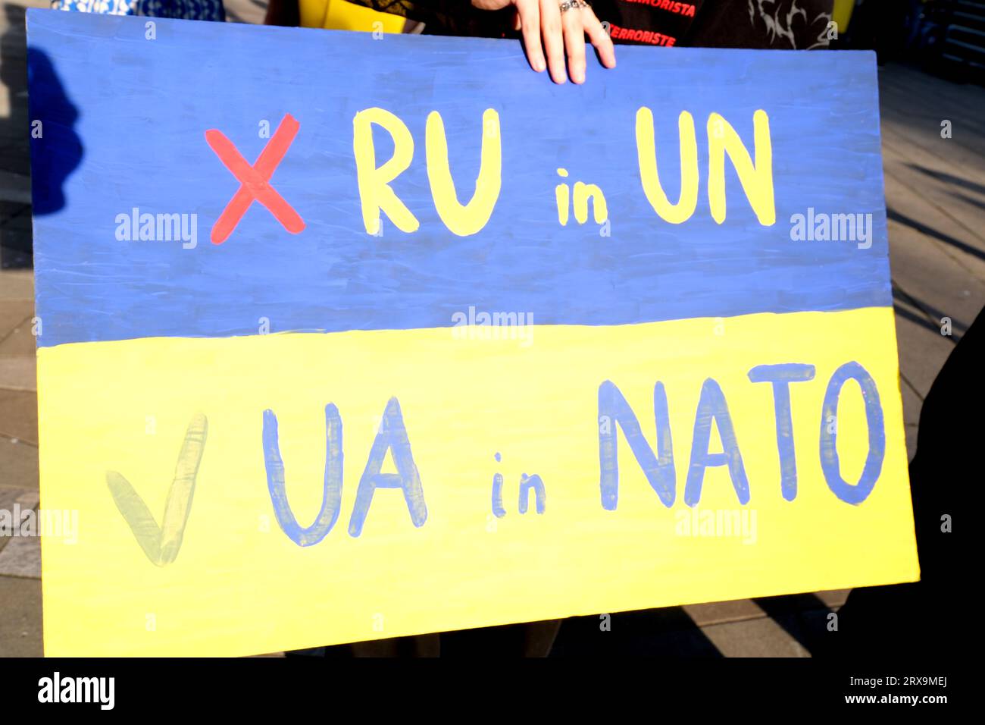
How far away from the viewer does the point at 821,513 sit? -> 1.320 m
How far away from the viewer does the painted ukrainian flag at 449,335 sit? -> 1.251 m
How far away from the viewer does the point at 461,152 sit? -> 1.268 m
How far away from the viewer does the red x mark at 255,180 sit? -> 1.216 m
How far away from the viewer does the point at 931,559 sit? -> 1.447 m
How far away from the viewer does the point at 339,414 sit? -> 1.225 m
